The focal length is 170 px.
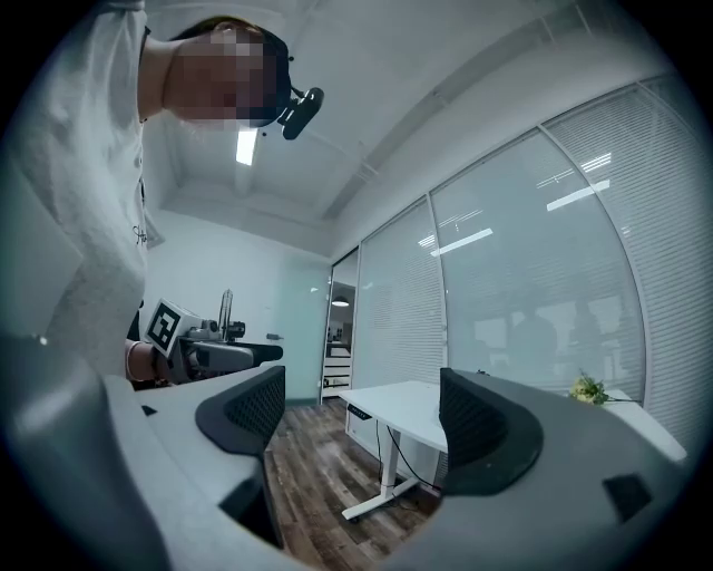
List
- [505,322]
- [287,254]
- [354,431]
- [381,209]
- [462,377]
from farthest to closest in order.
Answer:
1. [287,254]
2. [381,209]
3. [354,431]
4. [505,322]
5. [462,377]

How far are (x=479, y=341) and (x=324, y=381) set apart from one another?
246.3 centimetres

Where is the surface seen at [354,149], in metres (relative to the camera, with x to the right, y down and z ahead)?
(-0.039, -1.813, 1.898)

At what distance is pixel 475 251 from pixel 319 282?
2258 mm

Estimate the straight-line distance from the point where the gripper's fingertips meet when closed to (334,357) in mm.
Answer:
2808

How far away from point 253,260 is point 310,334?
4.563ft

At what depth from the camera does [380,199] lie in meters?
2.018

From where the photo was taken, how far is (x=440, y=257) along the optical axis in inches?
45.50

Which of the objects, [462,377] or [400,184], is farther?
[400,184]

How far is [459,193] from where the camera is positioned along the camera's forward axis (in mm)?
1090

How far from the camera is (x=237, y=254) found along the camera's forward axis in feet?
7.049

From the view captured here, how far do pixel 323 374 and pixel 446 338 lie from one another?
2014 mm

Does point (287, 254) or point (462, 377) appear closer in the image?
point (462, 377)

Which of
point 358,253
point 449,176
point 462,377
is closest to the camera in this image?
point 462,377

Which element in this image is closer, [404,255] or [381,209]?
[404,255]

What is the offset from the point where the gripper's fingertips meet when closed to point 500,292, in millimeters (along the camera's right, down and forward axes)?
(793, -14, 658)

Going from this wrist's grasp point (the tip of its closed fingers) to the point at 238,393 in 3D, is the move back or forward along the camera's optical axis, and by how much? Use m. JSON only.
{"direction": "back", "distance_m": 0.057}

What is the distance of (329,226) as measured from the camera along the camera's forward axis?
314.2 centimetres

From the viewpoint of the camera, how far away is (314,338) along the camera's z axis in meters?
2.443

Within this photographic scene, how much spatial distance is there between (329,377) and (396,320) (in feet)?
6.501

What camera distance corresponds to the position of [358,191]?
8.771 ft

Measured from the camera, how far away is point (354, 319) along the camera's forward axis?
1916 mm

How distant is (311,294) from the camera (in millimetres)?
2588

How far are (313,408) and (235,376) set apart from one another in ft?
8.817

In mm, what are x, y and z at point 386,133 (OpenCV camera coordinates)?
(344, -1855, 1625)

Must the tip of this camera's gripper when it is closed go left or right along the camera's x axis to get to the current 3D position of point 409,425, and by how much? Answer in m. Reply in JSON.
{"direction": "right", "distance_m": 0.173}

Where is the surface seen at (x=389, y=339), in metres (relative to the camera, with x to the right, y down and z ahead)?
(0.272, 0.465, 1.401)
